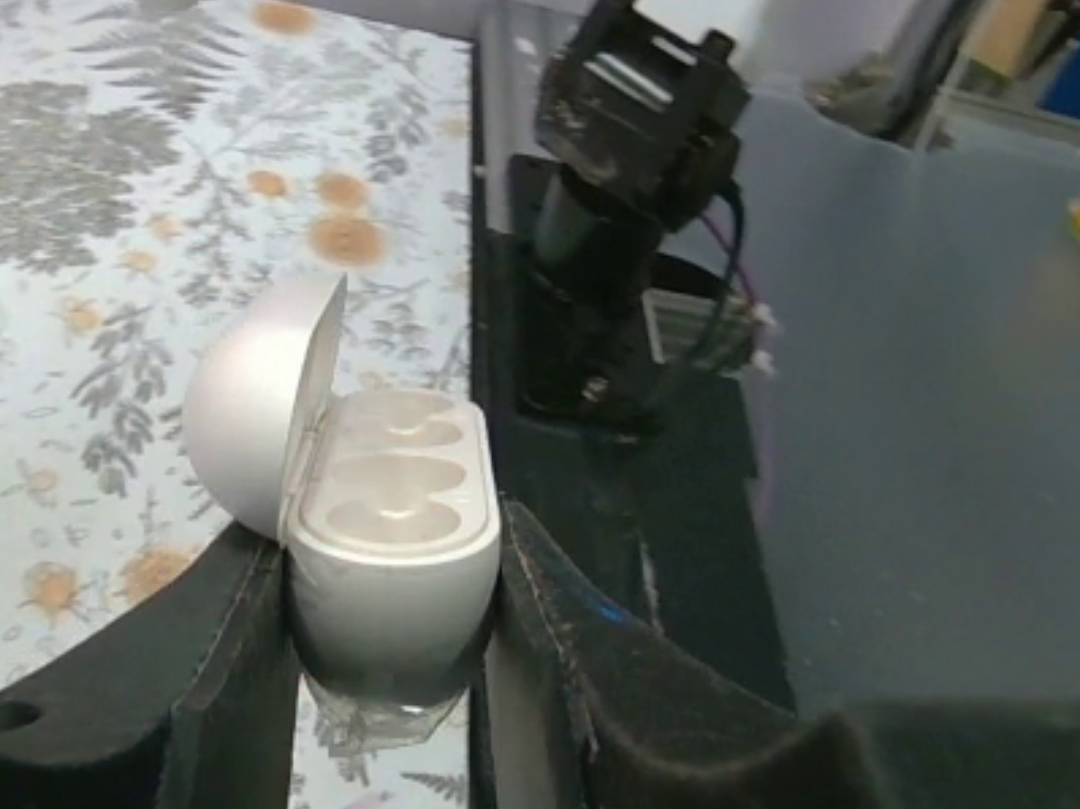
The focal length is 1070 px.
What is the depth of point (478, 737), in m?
0.374
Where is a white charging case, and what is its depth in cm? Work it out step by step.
Position in the image: (367, 481)
Opposite edges: (258, 297), (465, 669)
Apparent span = √((465 − 258)² + (669 − 297)²) = 426 px
Actual span ≈ 4.9 cm
Depth = focal length × actual span / apparent span = 1070 × 4.9 / 426 = 12.3 cm
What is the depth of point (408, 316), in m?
0.514
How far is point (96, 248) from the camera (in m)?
0.500
